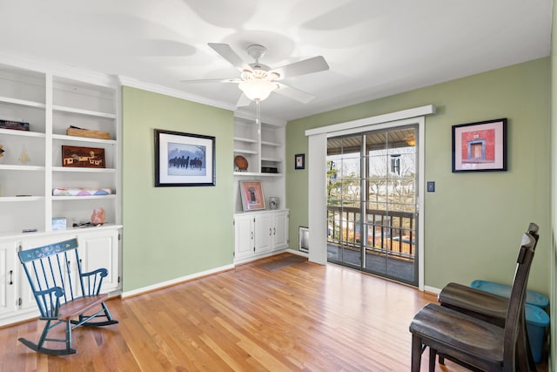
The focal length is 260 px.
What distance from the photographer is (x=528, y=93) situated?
8.42 ft

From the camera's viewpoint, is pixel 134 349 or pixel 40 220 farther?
pixel 40 220

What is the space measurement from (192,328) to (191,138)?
2.36m

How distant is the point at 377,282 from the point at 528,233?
215 centimetres

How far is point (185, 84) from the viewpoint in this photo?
130 inches

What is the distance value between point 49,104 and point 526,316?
4759mm

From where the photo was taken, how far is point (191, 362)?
201cm

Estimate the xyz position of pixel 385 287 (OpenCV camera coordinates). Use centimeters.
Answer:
(138, 130, 339)

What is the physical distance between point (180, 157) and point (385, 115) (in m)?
2.81

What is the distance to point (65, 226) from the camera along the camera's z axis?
9.61ft

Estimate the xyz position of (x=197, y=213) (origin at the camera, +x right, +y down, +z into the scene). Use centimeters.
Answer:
(-115, 40, 378)

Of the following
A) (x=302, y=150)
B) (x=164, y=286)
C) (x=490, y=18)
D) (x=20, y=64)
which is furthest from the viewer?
(x=302, y=150)

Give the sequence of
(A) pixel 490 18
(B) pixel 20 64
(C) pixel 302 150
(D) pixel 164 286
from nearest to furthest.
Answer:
(A) pixel 490 18, (B) pixel 20 64, (D) pixel 164 286, (C) pixel 302 150

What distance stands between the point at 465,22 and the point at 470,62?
80cm

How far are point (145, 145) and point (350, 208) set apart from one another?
3.02 metres

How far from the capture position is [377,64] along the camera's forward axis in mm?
2697

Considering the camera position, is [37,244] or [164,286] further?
[164,286]

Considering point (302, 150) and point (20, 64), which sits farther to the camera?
point (302, 150)

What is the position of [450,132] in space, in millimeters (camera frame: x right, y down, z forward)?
(1988, -614, 3061)

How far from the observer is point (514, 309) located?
138 centimetres

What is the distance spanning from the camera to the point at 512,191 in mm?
2660

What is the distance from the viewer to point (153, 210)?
3371 millimetres

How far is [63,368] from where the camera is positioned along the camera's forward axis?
1950mm
